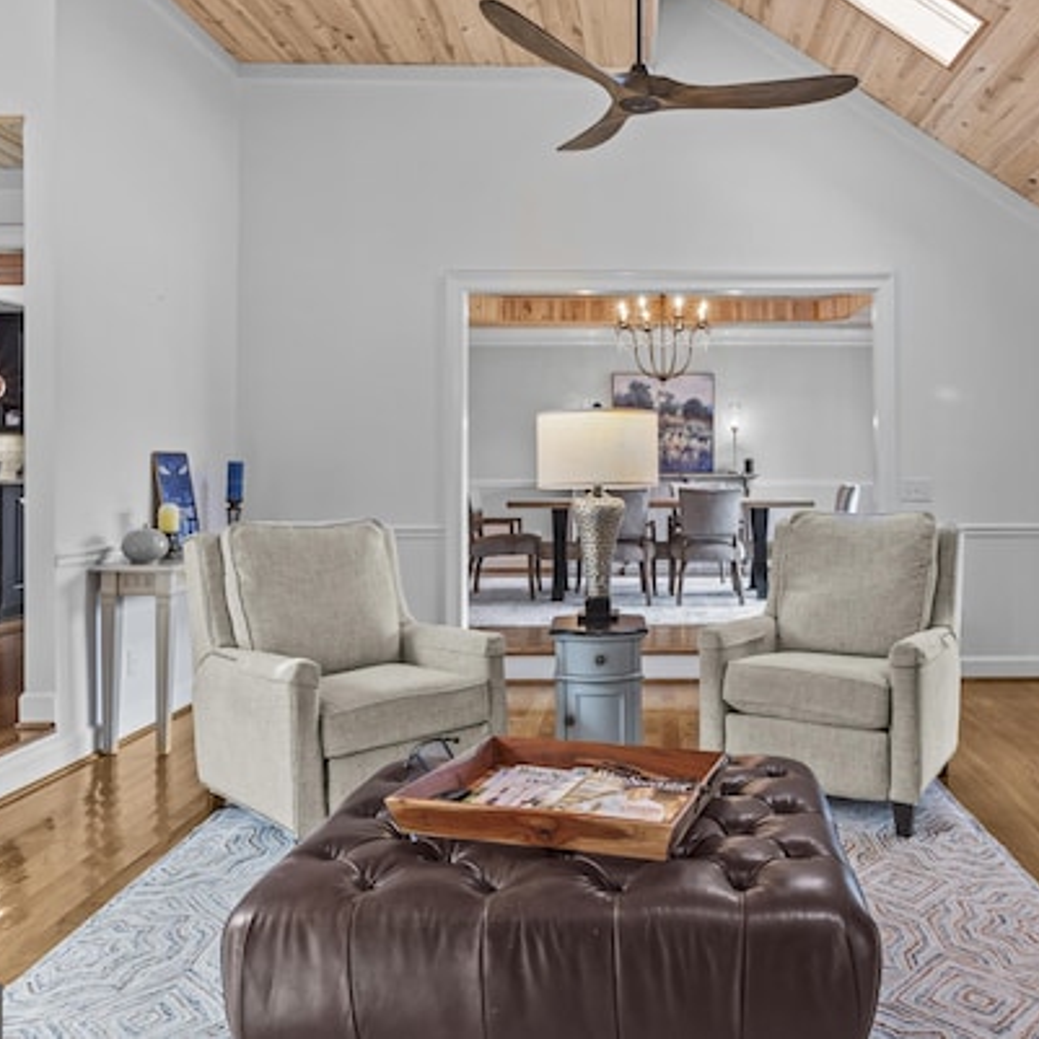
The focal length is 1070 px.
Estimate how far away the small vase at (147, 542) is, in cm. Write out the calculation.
Opposite edges: (119, 546), (169, 546)
Physical size ~ 19.4 cm
Size in the image = 169 - 119 = 50 px
Distance = focal length * physical size / size in the image = 1070 * 19.4 / 50 = 415.2 cm
